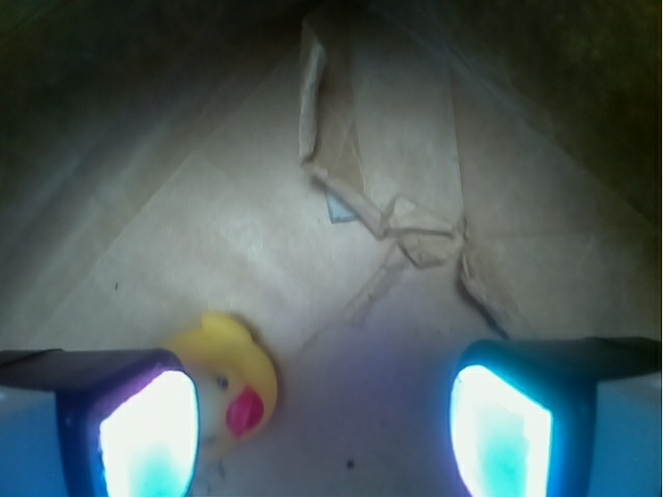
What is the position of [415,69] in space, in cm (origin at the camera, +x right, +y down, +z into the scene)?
(3.1, -5.6, 10.1)

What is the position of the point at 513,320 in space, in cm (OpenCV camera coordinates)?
(5.5, 1.9, 9.3)

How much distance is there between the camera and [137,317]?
0.332 ft

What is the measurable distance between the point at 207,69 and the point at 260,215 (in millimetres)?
49

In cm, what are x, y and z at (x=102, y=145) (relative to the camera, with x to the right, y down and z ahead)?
(-6.4, -3.3, 10.0)

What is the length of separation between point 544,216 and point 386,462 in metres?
0.08

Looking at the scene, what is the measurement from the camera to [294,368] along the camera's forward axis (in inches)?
3.83

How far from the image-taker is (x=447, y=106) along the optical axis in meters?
0.10

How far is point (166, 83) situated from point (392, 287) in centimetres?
9.1

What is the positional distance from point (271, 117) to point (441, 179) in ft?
0.18

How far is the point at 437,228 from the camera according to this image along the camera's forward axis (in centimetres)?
9.8

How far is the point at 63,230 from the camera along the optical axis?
0.10 meters

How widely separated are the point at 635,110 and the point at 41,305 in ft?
0.62

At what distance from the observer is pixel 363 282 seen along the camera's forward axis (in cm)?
9.9

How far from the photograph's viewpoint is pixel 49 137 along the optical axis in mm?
94

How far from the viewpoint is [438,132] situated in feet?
0.33

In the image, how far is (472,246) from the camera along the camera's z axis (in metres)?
0.10

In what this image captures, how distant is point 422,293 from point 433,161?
0.128 feet
